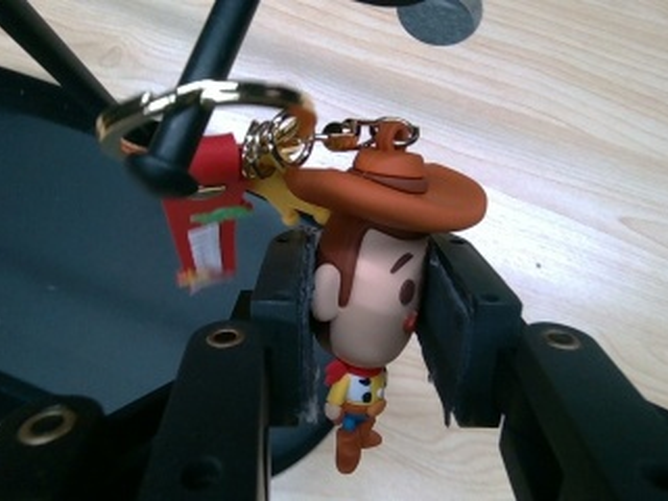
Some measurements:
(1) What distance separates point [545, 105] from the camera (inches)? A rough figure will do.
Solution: ~10 inches
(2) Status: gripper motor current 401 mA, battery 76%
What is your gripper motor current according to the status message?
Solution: 401 mA
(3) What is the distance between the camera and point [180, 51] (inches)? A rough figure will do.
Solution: ~10 inches
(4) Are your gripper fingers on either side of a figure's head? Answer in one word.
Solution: Yes
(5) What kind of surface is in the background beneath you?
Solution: A light wood-grain surface
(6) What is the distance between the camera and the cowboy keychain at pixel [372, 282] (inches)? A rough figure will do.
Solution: ~4 inches
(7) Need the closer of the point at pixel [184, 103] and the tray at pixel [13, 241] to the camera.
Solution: the point at pixel [184, 103]
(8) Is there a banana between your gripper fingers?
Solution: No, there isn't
